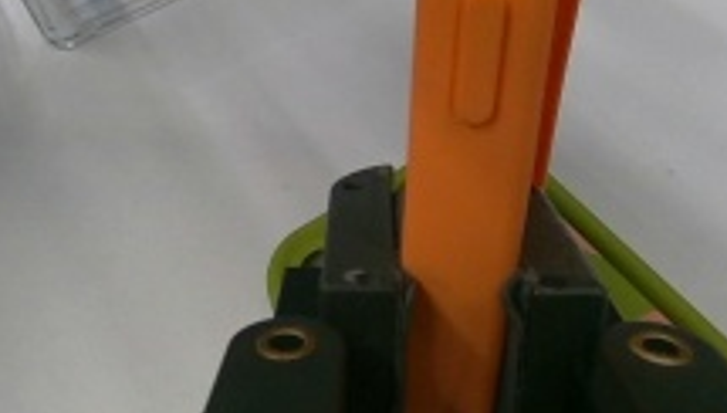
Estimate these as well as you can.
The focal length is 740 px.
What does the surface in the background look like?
A plain, whitish-grey surface
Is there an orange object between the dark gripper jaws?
Yes, an orange object is between the jaws.
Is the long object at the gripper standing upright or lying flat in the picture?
Upright in the picture
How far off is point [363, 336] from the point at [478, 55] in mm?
30
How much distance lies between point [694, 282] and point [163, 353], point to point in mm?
130
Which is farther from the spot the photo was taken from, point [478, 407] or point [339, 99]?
point [339, 99]
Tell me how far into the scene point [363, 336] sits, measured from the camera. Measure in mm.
75
